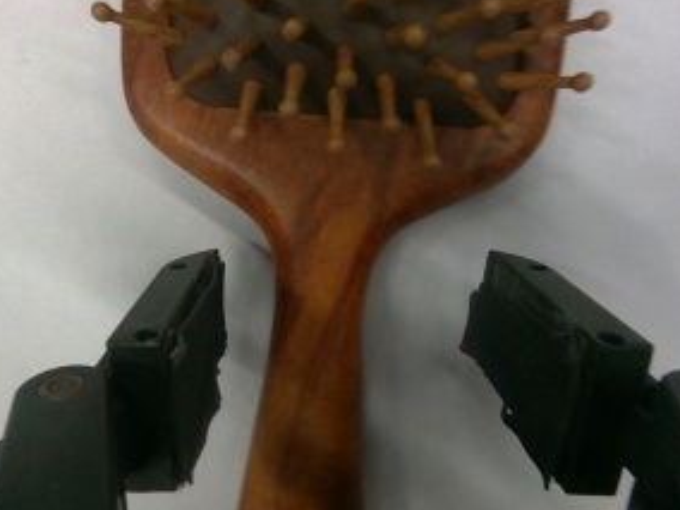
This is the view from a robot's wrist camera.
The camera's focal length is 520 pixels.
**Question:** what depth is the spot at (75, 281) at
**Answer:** Roughly 4.2 in.

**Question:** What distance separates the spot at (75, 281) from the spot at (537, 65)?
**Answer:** Roughly 3.9 in in a straight line.

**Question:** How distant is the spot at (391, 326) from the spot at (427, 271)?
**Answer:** About 0.6 in apart.

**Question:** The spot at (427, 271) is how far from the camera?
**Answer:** Depth: 4.6 in.

